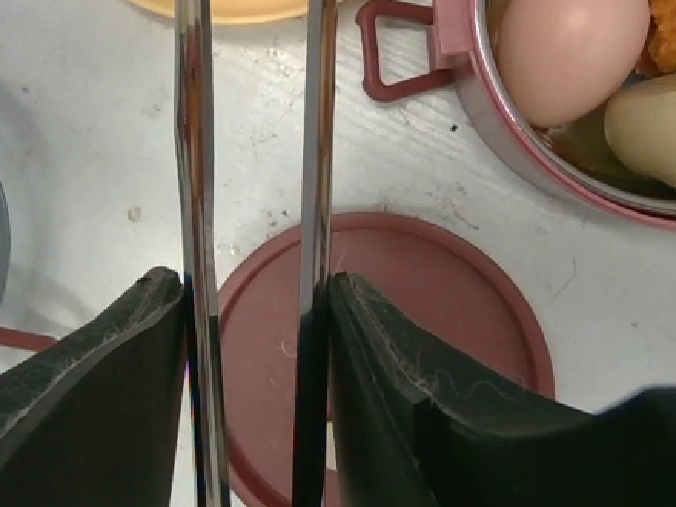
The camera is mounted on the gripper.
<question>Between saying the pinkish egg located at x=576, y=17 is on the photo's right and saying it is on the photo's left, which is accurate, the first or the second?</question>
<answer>the first</answer>
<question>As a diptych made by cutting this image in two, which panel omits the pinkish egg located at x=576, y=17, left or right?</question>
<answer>left</answer>
